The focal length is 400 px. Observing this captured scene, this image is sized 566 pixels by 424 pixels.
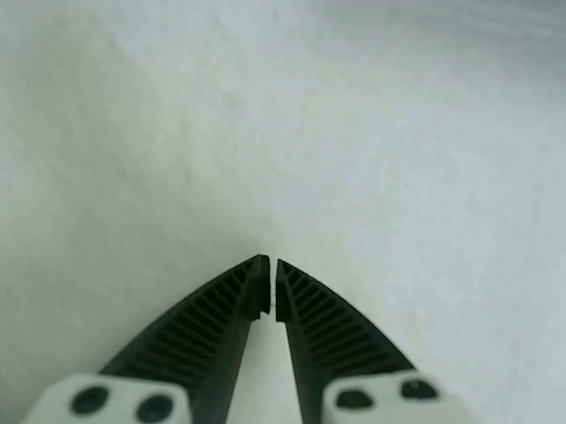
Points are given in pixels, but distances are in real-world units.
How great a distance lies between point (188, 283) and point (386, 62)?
10.6 cm

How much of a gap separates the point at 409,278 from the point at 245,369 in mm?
64

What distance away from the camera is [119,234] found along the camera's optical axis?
0.450 ft

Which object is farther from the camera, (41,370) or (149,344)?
(41,370)

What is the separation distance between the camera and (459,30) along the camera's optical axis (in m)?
0.149

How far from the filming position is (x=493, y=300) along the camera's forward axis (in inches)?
5.48

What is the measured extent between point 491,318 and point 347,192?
66 millimetres

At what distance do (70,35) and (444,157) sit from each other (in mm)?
141

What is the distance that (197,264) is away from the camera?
0.450 ft

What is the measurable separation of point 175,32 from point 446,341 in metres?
0.145

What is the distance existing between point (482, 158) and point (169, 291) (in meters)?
0.120

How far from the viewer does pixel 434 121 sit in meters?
0.145

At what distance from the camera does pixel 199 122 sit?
0.142m

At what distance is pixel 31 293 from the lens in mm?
134

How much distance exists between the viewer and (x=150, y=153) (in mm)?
140

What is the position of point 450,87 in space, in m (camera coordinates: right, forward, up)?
(0.058, 0.146, 0.046)

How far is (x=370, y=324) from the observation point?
9.7 cm

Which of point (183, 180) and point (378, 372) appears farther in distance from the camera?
point (183, 180)

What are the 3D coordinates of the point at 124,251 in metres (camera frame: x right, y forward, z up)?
(-0.057, 0.137, -0.013)

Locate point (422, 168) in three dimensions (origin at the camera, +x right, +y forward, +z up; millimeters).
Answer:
(47, 143, 16)
